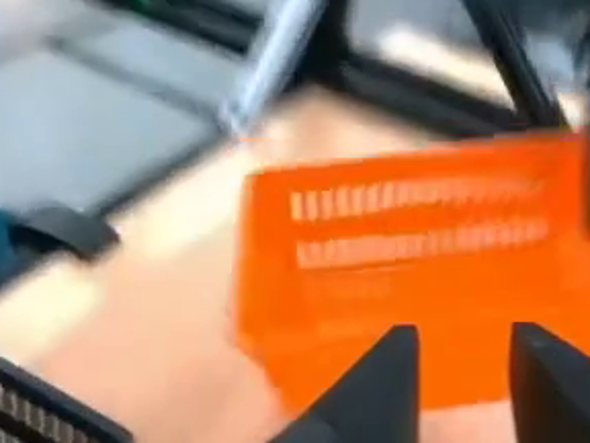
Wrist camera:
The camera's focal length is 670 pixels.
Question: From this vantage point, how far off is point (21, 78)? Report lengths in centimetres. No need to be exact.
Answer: 226 cm

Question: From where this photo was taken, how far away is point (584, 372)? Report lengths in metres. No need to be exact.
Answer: 0.08 m

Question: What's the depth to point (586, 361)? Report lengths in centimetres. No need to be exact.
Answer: 8 cm

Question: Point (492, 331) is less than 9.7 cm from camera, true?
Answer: no

